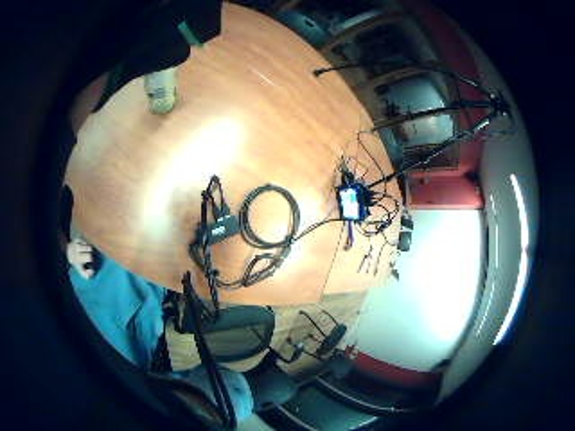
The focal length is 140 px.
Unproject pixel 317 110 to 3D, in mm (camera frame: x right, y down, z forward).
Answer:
(91, -351, 418)

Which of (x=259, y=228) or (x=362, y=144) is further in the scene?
(x=362, y=144)

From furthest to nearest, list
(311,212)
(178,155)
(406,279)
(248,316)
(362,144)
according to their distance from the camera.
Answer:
(406,279) → (248,316) → (362,144) → (311,212) → (178,155)

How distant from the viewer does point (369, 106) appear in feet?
3.64

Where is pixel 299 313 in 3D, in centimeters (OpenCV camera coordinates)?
(11.3, 163.0, 174.3)

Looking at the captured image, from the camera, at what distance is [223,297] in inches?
10.19

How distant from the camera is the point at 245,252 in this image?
0.29m

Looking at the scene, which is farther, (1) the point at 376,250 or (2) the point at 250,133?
(1) the point at 376,250

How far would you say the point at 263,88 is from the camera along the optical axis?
0.994 ft

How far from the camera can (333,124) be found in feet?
1.52

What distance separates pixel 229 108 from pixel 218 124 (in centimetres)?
5.4

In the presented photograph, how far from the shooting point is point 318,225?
1.271ft

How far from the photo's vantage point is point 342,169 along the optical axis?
0.46 meters

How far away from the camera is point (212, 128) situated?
243 millimetres

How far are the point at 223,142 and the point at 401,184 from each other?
87.04 inches

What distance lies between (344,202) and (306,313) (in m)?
2.14

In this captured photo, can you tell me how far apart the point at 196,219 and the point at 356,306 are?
134.78 inches

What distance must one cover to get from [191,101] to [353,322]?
405.2 cm

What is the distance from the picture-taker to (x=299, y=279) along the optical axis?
0.38m

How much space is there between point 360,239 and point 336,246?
19.2 centimetres

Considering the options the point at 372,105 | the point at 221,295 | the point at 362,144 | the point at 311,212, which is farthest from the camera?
the point at 372,105

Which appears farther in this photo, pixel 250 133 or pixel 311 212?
pixel 311 212

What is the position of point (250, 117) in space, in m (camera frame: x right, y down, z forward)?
(-0.103, -0.225, 0.291)
